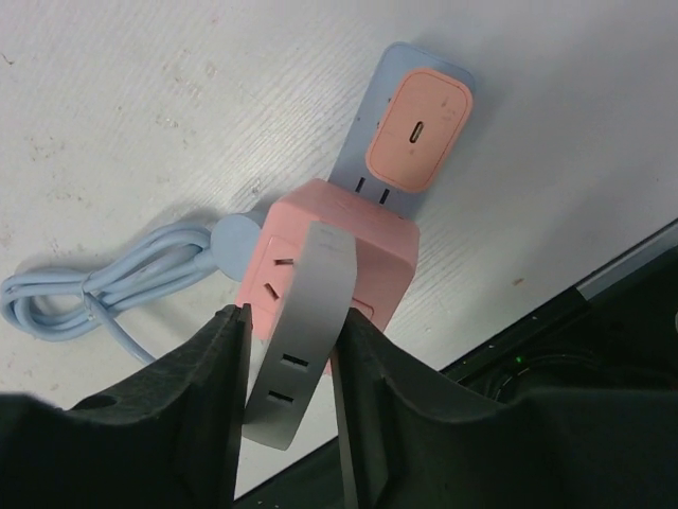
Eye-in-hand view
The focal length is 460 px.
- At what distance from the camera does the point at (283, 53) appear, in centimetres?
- Around 23.6 centimetres.
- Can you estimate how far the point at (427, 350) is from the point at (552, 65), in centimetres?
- Around 16.2 centimetres.
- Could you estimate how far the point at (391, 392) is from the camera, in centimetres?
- Around 7.6 centimetres.
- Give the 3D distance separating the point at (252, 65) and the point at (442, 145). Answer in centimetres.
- Around 11.6 centimetres.
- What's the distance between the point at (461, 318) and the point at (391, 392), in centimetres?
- Around 20.1 centimetres.
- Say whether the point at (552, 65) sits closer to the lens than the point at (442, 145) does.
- No.
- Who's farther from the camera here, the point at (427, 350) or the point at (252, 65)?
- The point at (427, 350).
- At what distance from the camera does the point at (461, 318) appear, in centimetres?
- Around 26.8 centimetres.
